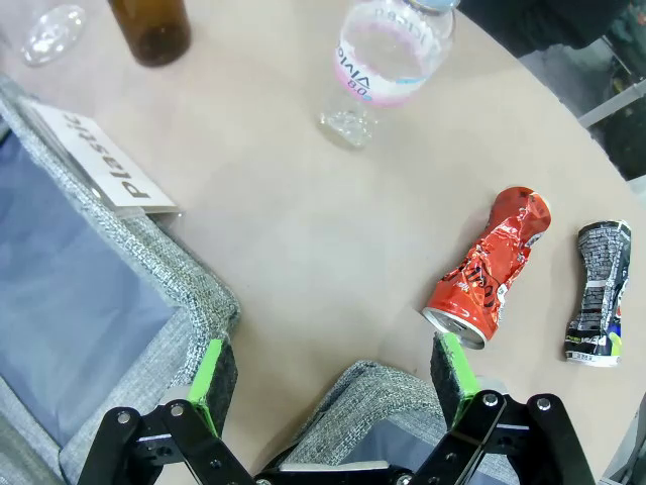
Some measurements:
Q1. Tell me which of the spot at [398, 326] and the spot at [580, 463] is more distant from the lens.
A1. The spot at [398, 326].

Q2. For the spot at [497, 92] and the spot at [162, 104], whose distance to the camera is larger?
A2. The spot at [497, 92].

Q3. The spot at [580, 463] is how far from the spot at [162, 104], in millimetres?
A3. 320 mm.

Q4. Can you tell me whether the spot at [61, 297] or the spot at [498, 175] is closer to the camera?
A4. The spot at [61, 297].

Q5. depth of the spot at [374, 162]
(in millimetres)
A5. 275 mm.

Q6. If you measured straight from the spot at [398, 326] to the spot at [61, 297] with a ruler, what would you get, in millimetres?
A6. 255 mm.

